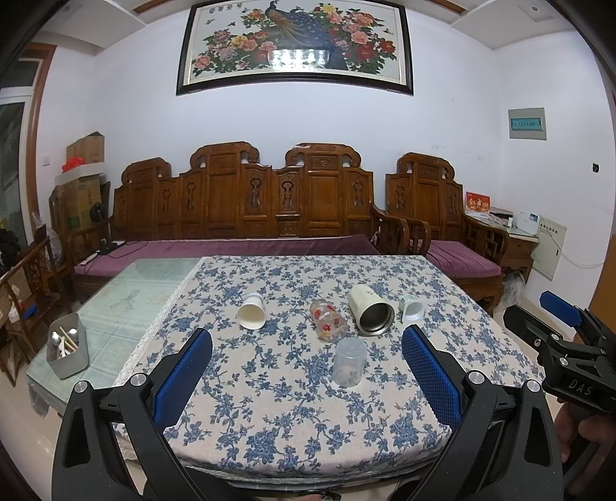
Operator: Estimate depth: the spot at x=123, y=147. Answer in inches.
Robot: 54.8 inches
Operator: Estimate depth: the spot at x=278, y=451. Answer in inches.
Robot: 10.8 inches
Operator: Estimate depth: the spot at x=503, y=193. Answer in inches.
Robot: 63.6 inches
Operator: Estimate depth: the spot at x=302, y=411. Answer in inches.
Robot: 13.6 inches
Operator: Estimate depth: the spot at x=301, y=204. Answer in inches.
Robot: 62.6 inches
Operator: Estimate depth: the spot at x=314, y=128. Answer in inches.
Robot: 58.1 inches
